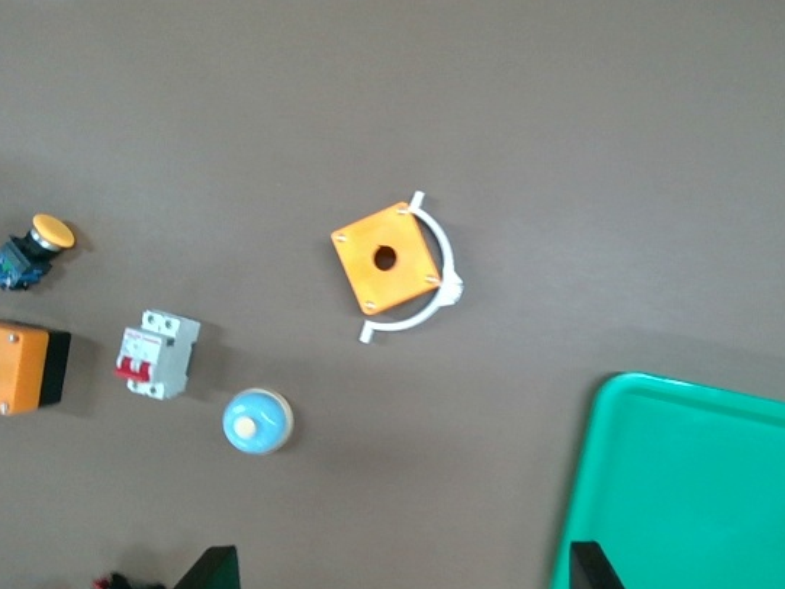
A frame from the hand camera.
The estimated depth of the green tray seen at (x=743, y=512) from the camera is 21.3 inches.
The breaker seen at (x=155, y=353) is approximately 2.6 inches in width.
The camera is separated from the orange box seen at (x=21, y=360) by 20.3 inches.
